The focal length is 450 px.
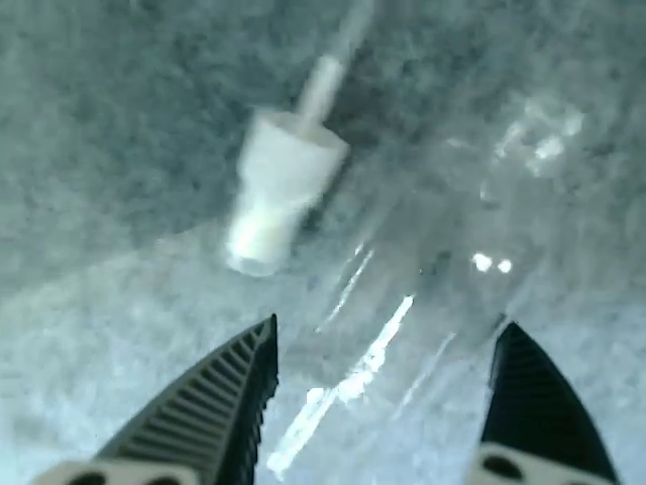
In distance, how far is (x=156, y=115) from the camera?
122mm

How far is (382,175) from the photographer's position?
12.3 cm

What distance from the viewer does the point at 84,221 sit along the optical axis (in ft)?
0.452

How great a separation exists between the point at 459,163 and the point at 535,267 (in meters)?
0.038

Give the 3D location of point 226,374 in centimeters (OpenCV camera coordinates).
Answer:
(-2.1, 2.8, 10.0)

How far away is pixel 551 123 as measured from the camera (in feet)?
0.373

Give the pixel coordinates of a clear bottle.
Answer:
(424, 294)

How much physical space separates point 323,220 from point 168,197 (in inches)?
1.79

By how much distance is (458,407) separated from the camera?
151mm

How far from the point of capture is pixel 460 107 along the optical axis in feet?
0.374

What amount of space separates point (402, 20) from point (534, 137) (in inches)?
1.73

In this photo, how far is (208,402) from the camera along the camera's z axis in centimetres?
9.2

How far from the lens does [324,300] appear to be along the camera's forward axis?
0.141 metres

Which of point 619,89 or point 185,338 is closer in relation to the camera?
point 619,89

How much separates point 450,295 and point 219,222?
72 mm

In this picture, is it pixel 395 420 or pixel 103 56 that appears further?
pixel 395 420

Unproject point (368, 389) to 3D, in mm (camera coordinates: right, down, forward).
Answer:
(16, 48, 153)
